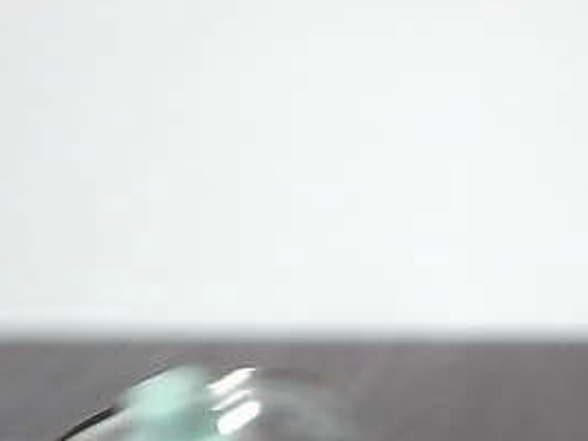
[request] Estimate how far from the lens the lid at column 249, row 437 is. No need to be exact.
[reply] 0.46 m
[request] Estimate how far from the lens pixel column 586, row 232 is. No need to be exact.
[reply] 0.76 m
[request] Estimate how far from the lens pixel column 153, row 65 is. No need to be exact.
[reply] 0.85 m
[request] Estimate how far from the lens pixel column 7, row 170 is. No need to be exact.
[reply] 0.93 m
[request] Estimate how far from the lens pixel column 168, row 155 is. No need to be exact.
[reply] 0.87 m
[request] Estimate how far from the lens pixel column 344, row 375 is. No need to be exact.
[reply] 0.79 m
